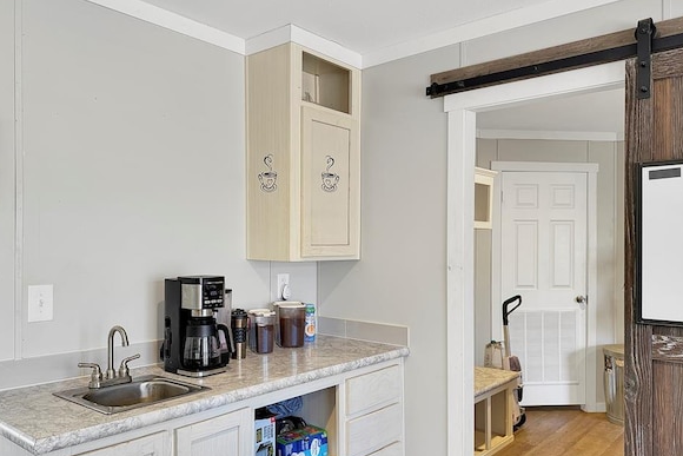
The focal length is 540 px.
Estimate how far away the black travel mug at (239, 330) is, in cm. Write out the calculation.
Edge pixels: (239, 308), (239, 359)
Actual size ~ 23.5 cm
Size in the image = 359 - 308 = 51 px
Distance from the camera = focal length * actual size / size in the image = 540 * 23.5 / 51 = 248.8 cm
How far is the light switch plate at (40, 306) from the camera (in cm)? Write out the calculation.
Edge pixels: (39, 284), (39, 322)
Actual size ~ 13.8 cm
Size in the image = 322 - 284 = 38 px
Distance from the camera = focal length * actual size / size in the image = 540 * 13.8 / 38 = 196.1 cm
